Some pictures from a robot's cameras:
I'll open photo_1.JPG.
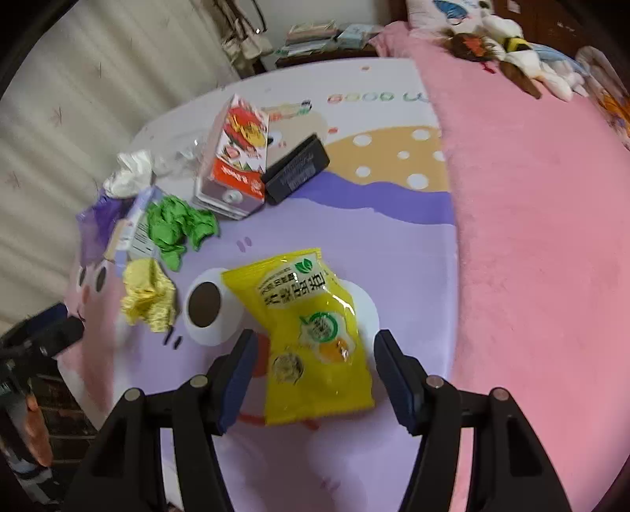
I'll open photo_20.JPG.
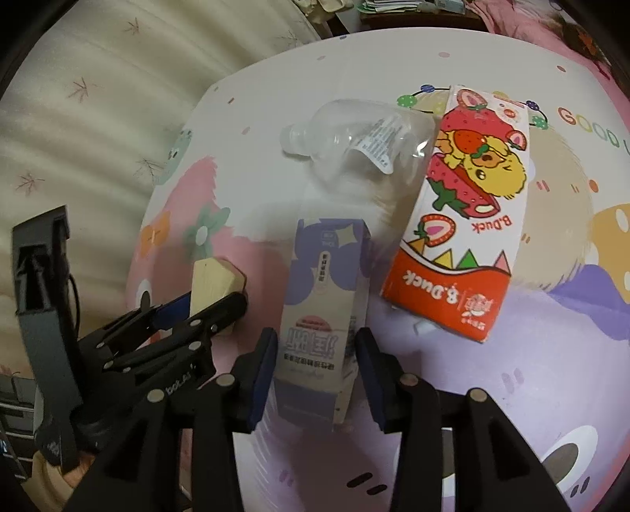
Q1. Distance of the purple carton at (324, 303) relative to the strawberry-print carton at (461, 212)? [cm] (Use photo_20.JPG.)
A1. 7.2 cm

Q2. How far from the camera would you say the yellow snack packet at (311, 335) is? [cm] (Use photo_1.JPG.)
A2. 13.8 cm

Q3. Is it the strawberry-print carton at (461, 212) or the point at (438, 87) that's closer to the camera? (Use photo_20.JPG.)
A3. The strawberry-print carton at (461, 212)

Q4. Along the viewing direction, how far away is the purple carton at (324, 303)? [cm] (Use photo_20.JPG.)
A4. 10.6 cm

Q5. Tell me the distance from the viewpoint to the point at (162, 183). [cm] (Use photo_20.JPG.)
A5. 32.6 cm

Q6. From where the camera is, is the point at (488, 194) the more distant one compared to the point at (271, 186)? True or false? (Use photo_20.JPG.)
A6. False

